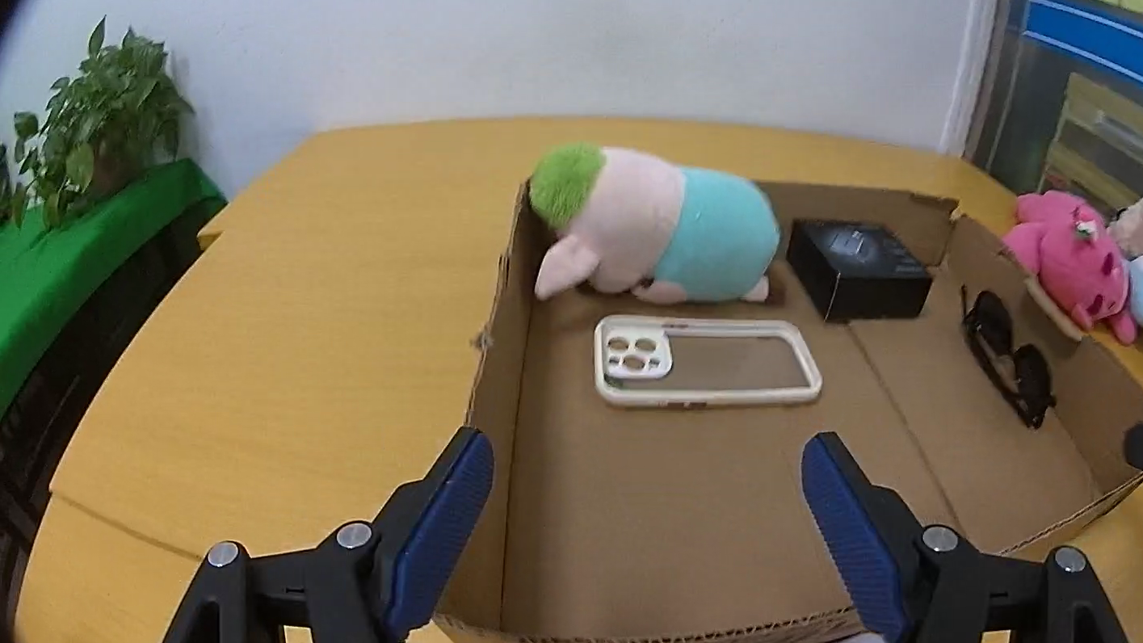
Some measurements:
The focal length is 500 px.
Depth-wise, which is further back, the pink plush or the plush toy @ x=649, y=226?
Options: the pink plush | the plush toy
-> the pink plush
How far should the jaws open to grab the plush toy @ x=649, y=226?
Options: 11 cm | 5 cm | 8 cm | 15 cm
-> 11 cm
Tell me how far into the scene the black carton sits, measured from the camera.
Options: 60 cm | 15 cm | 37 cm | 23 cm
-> 37 cm
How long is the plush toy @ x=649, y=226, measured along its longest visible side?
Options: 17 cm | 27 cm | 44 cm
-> 17 cm
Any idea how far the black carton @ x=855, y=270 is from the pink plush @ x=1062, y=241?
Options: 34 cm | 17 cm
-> 34 cm
